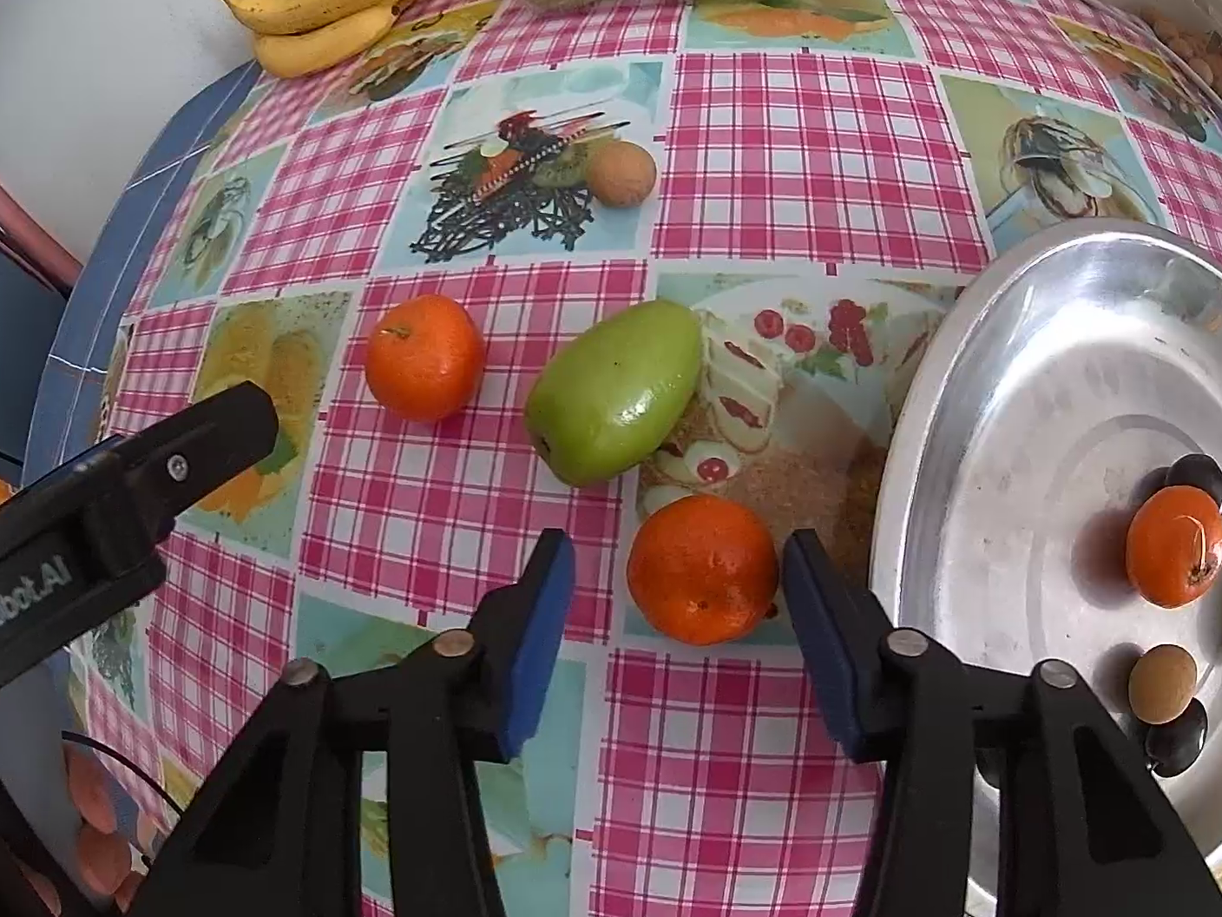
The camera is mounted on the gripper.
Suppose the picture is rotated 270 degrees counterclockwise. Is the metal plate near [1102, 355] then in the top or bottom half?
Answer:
bottom
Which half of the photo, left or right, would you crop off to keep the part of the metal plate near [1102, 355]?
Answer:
left
